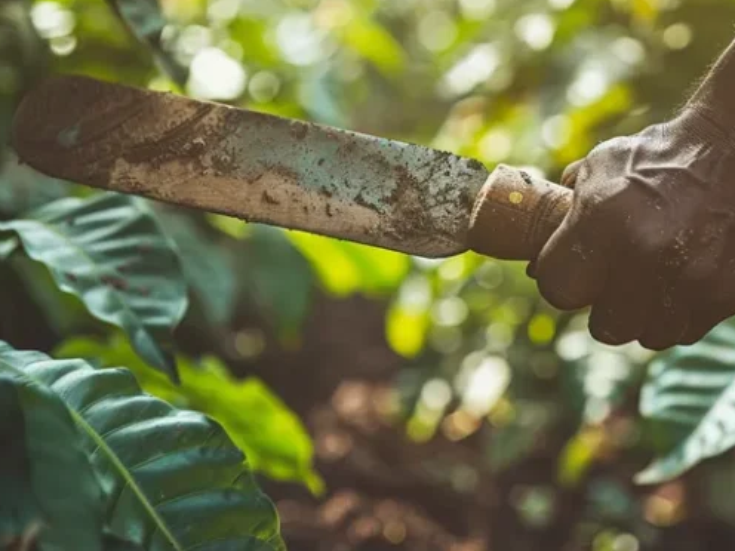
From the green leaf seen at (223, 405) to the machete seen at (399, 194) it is 24 centimetres.
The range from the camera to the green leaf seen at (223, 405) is 77 centimetres.
